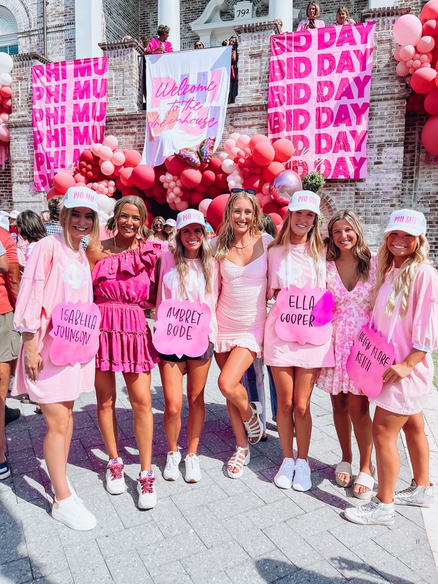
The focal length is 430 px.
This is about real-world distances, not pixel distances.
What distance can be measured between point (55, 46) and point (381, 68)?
31.4ft

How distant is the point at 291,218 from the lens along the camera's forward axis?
283cm

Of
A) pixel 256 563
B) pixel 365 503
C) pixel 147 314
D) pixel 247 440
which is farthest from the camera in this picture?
pixel 147 314

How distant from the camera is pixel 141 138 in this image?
9.14m

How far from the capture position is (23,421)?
3.87 metres

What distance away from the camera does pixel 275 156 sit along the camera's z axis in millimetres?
7605

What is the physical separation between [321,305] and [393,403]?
2.33ft

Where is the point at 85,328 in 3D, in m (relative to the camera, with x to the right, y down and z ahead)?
(-0.76, 0.21, 2.48)

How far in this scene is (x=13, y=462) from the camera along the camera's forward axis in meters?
3.17

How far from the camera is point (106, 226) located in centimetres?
286

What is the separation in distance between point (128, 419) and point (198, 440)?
3.32 ft

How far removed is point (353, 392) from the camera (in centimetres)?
274

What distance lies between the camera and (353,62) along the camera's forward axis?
7812 mm

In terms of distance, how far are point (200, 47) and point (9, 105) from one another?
4.65 m

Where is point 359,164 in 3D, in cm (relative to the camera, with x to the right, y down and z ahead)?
(258, -235, 795)

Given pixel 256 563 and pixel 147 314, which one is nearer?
pixel 256 563

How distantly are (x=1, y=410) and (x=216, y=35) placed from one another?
14.7m

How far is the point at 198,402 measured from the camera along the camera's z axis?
302 cm

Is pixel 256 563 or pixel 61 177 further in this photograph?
pixel 61 177

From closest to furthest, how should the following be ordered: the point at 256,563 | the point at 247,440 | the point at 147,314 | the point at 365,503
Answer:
1. the point at 256,563
2. the point at 365,503
3. the point at 247,440
4. the point at 147,314

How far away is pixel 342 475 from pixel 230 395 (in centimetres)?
92

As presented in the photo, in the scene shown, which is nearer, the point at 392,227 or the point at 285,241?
the point at 392,227

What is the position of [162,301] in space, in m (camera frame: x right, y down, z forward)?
(-0.37, 0.06, 2.83)
